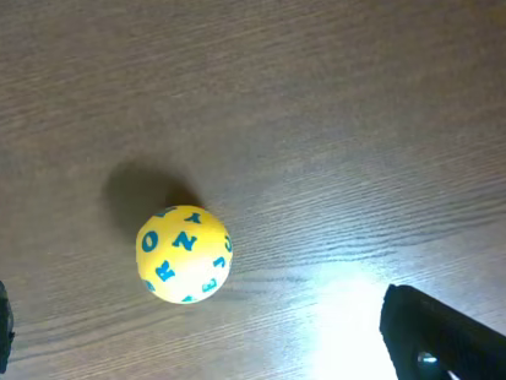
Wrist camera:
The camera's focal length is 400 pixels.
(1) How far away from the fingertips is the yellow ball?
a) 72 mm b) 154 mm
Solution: b
